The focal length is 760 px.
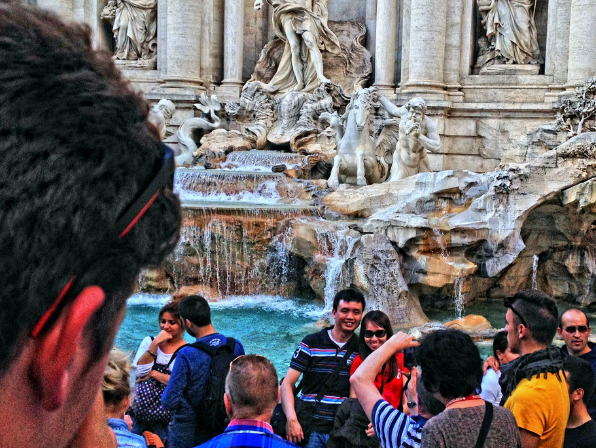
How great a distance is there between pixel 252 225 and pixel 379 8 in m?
7.63

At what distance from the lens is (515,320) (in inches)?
127

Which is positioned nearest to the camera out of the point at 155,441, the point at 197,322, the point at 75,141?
the point at 75,141

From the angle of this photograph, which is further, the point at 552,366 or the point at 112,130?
the point at 552,366

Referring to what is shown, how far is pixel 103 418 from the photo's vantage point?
3.04ft

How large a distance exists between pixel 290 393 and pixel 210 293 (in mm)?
6720

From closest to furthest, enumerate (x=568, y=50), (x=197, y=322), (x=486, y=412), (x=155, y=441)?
(x=486, y=412) → (x=155, y=441) → (x=197, y=322) → (x=568, y=50)

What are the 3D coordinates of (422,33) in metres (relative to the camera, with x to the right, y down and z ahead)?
(2.54, -3.88, 15.22)

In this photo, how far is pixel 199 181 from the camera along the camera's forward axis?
1241 centimetres

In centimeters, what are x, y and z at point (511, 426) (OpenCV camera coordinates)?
(70, 66, 246)

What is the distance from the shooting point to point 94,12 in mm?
17884

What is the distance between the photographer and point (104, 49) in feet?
2.29

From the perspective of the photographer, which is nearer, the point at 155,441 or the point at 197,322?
the point at 155,441

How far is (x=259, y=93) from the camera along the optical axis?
1629 cm

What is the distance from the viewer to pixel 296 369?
384 centimetres

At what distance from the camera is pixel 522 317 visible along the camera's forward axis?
3200 millimetres

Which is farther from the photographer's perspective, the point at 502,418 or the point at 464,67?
the point at 464,67

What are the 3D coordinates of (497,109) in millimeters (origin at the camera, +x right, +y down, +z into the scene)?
(4064, -2340, 15098)

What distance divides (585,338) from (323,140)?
11678 millimetres

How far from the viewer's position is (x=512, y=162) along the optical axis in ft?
42.1

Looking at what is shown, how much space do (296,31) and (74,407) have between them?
53.1ft

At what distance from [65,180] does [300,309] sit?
927 centimetres

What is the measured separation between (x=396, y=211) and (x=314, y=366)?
21.3 feet
